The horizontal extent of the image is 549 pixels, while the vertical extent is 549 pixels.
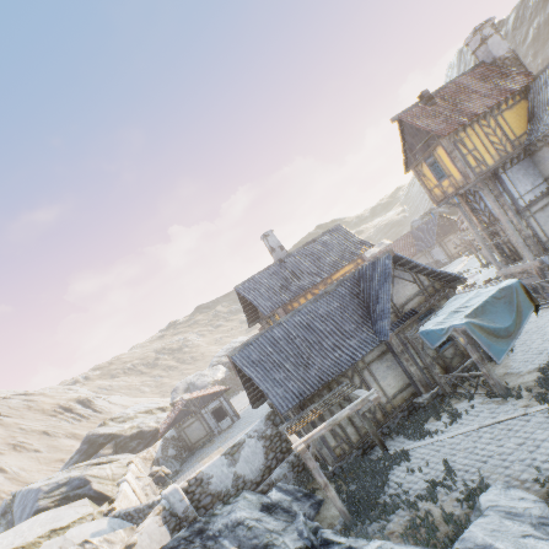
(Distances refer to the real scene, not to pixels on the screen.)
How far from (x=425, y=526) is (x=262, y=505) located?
626cm

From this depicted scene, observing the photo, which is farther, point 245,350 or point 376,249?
point 376,249

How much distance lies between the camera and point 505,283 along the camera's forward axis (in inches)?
593

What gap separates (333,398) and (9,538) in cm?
2050

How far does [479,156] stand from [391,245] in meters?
33.8

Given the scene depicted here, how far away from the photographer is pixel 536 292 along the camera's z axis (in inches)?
1020

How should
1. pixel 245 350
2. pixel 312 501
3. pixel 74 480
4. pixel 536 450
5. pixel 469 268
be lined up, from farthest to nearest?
pixel 469 268 > pixel 74 480 > pixel 245 350 > pixel 312 501 > pixel 536 450

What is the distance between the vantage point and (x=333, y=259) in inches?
1165

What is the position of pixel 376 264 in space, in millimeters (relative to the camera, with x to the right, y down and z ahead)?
(4580, -327, 18290)

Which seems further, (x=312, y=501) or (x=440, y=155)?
(x=440, y=155)

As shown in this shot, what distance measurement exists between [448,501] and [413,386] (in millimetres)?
6916

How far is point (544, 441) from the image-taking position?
10.6m

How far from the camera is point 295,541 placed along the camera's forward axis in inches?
436

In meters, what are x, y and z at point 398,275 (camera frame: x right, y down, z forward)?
(5.55, 0.17, 18.17)

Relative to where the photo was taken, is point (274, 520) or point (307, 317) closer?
point (274, 520)

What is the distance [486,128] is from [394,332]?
49.1ft

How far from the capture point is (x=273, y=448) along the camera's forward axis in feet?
57.9

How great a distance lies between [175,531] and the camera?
1407 centimetres

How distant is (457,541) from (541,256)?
21.3 metres

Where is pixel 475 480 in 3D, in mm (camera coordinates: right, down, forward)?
(5531, 5714, 10523)

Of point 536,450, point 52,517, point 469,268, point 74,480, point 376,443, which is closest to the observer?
point 536,450

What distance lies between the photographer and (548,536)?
741 cm

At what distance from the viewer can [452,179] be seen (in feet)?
82.8
